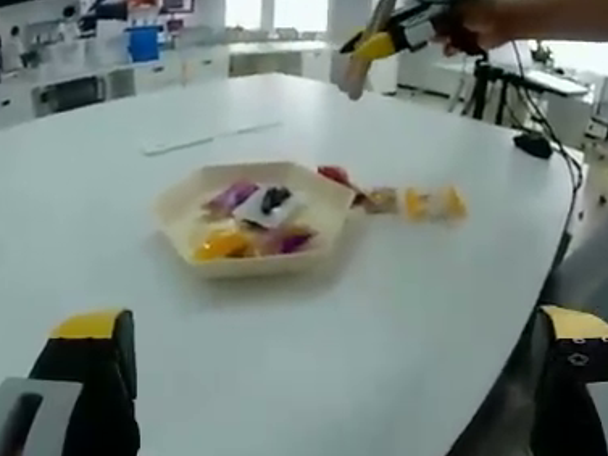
Please determine whether the pale hexagonal container located at x=260, y=224 is closer to the camera than the spot at x=242, y=115. Return JSON.
Answer: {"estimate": true}
Along the viewing direction, how far away is the spot at x=76, y=258? Answer in cm. Return JSON.
Answer: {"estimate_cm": 31.0}
Range to the spot at x=305, y=192? Answer in cm. Return JSON.
Answer: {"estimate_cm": 42.2}
